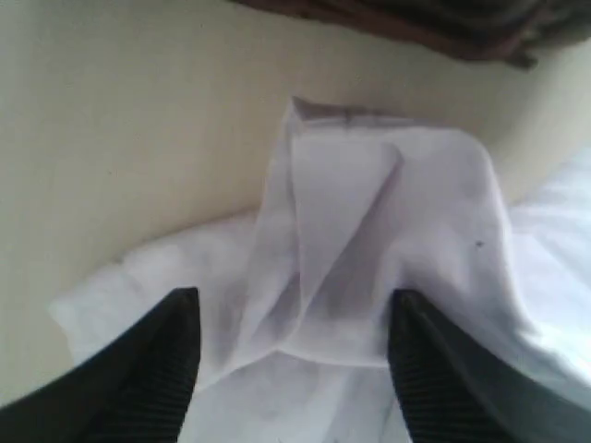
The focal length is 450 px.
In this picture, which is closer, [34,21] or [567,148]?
[567,148]

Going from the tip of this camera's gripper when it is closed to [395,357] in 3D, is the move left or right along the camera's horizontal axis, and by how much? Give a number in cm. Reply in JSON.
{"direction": "right", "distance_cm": 2.4}

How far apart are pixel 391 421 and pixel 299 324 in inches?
1.55

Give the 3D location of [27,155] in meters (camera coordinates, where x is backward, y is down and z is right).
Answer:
(-0.198, -0.020, -0.115)

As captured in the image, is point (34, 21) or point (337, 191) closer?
point (337, 191)

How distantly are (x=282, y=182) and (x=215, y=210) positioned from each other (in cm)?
3.1

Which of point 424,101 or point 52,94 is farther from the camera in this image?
point 52,94

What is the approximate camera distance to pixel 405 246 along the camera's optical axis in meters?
0.122

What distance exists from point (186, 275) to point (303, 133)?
67 millimetres

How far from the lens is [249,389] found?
0.518 feet

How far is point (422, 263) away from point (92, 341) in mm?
133

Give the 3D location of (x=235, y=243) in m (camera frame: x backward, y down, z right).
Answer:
(-0.154, 0.014, -0.020)

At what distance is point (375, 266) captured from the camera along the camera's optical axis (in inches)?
5.07

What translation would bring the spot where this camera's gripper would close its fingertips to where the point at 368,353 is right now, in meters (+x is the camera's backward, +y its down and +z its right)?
(-0.012, 0.012, 0.020)

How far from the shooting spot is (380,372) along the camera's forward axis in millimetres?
137

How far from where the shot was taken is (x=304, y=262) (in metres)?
0.138

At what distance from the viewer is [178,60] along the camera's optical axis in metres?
0.164

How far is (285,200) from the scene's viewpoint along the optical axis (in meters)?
0.142

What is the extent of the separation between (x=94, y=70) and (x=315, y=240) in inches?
4.50

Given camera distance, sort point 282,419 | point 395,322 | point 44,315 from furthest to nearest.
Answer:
point 44,315, point 282,419, point 395,322

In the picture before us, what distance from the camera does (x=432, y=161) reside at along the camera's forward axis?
0.396 feet

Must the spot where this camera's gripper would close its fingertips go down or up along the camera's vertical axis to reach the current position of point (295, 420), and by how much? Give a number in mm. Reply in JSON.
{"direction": "down", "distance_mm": 40}

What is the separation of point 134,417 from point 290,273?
0.072 meters

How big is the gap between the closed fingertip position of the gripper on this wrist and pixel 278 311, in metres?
0.025

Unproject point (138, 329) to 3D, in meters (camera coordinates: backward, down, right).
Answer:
(-0.093, 0.026, -0.032)

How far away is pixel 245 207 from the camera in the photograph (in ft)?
0.511

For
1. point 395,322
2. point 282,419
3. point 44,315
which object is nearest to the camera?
point 395,322
